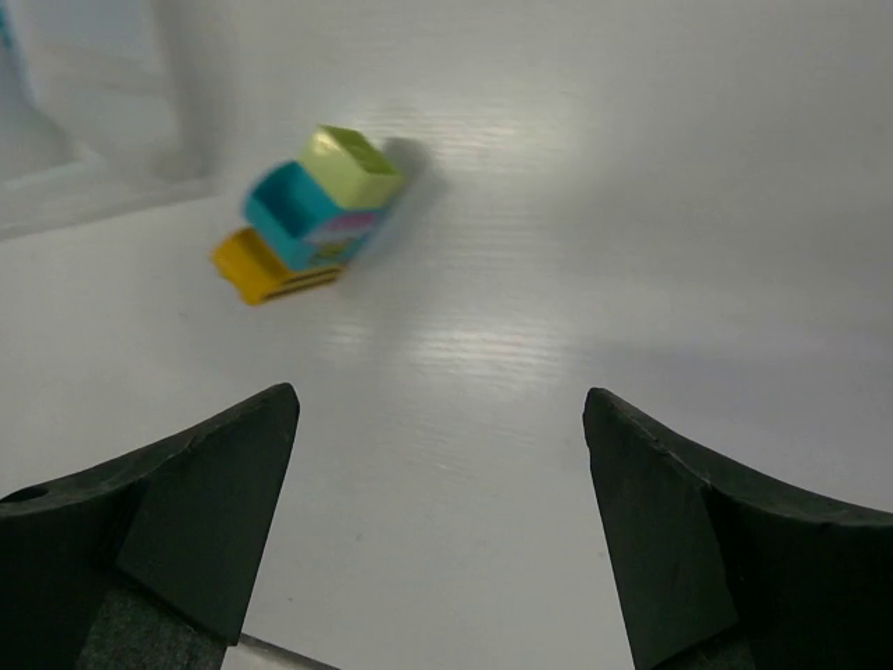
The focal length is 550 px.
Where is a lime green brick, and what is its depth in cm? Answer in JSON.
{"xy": [352, 170], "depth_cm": 22.7}
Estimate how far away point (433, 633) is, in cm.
32.9
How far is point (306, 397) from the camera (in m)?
0.323
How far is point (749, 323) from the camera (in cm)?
22.6
